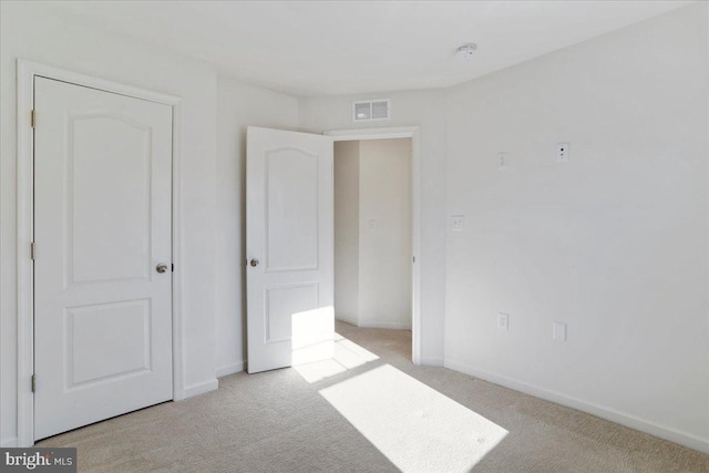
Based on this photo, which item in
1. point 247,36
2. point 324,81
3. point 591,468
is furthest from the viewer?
point 324,81

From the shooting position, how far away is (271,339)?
318 centimetres

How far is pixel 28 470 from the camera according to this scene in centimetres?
189

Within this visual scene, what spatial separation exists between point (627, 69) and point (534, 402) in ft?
7.37

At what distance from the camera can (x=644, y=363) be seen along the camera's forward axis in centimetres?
223

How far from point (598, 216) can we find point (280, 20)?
2.32 metres

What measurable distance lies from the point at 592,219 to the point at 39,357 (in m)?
3.44

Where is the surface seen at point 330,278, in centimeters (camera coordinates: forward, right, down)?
(347, -22, 39)

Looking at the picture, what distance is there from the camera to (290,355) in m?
3.27

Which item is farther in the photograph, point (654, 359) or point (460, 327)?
point (460, 327)

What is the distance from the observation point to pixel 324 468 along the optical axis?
1.88 metres

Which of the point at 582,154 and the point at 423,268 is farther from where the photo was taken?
the point at 423,268

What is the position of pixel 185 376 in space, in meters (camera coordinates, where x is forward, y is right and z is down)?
(2.67, -1.21, 1.00)

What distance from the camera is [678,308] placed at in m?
2.11

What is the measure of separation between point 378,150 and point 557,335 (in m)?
2.89

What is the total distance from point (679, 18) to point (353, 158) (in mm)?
3224

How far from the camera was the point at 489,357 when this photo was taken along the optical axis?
3.00 metres

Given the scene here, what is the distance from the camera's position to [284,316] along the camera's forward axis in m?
3.23

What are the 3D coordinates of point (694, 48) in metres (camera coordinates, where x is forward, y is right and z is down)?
(2.03, 1.86, -1.03)

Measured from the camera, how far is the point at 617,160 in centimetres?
232

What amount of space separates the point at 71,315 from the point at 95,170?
0.88 meters

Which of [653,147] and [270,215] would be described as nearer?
[653,147]

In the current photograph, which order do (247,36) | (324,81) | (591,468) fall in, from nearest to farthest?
1. (591,468)
2. (247,36)
3. (324,81)
